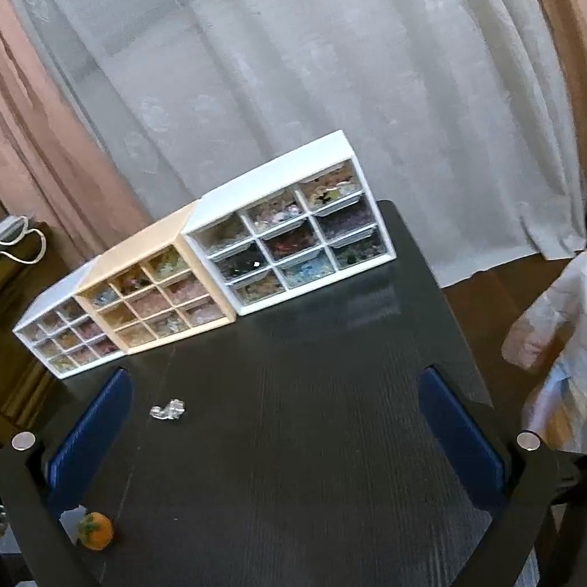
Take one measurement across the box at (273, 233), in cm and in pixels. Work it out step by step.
Actual span ≈ 17.9 cm
Edges: (203, 264), (371, 192)
Span in pixels = √((371 - 203)² + (264 - 192)²) = 183 px
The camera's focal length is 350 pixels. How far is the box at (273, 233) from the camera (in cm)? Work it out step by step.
Distance from the camera = focal length × actual span / span in pixels = 350 × 17.9 / 183 = 34.2 cm
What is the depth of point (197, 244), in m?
0.343
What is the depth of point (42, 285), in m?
0.659
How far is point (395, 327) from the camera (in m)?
0.266
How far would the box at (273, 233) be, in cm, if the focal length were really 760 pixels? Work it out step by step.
Distance from the camera = focal length × actual span / span in pixels = 760 × 17.9 / 183 = 74.3 cm
